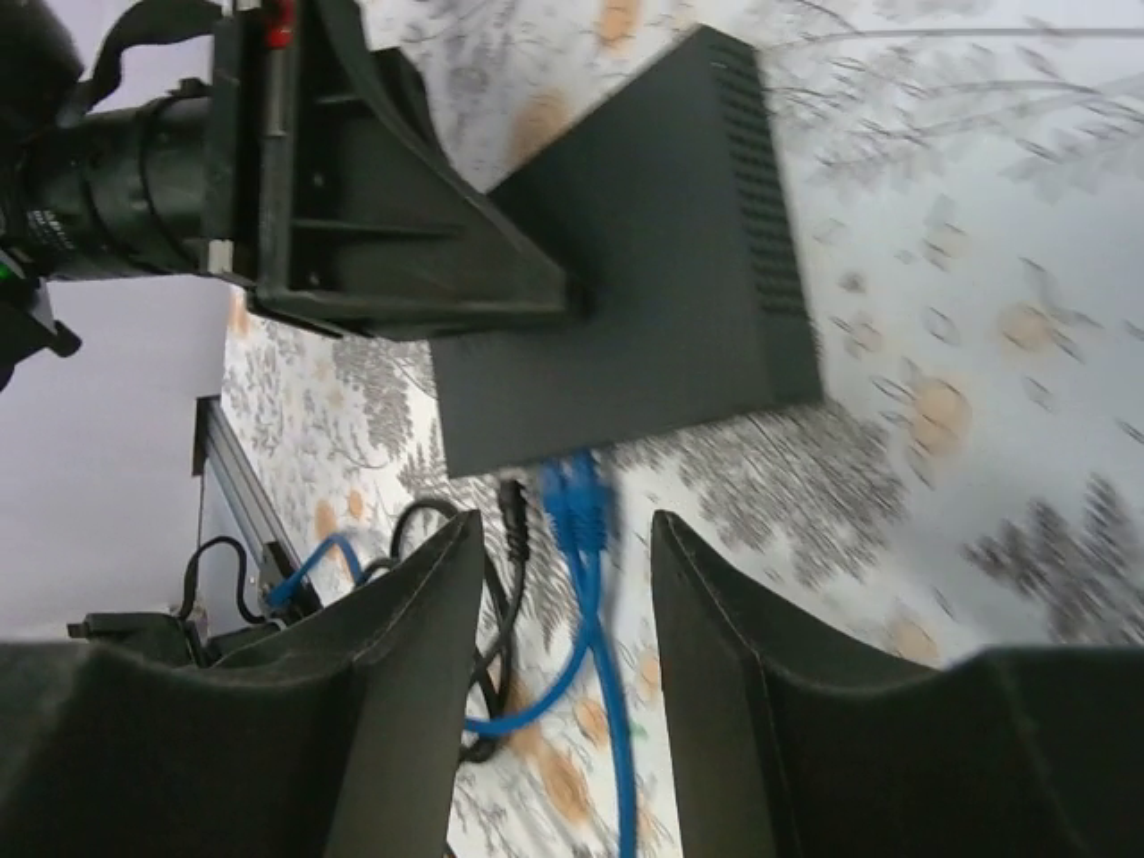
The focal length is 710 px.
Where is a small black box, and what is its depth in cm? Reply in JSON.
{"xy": [653, 201], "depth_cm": 19.1}
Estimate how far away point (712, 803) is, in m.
0.081
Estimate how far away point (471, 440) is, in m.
0.271
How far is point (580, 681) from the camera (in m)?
0.272
